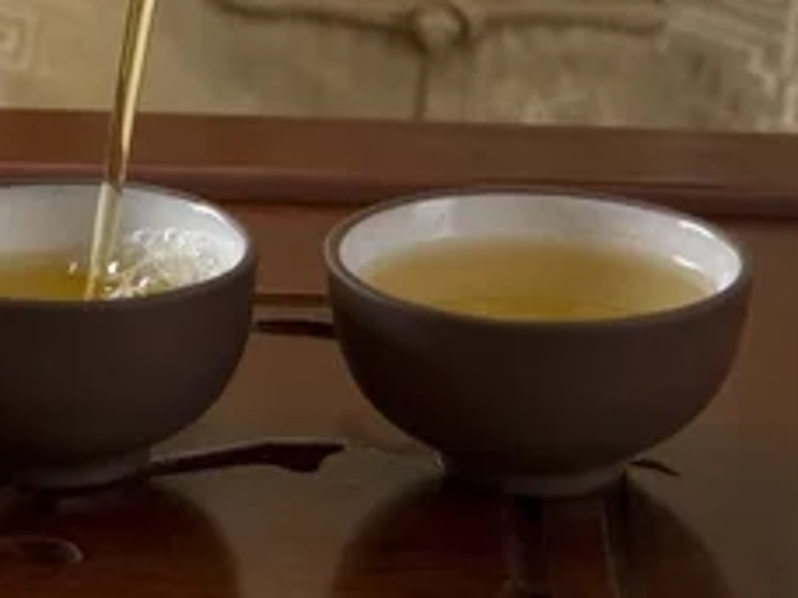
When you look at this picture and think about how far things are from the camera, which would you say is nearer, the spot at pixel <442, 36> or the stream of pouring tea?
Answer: the stream of pouring tea
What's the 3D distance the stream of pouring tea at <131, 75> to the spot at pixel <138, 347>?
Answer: 59 mm
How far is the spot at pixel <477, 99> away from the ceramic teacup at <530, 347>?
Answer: 247 mm
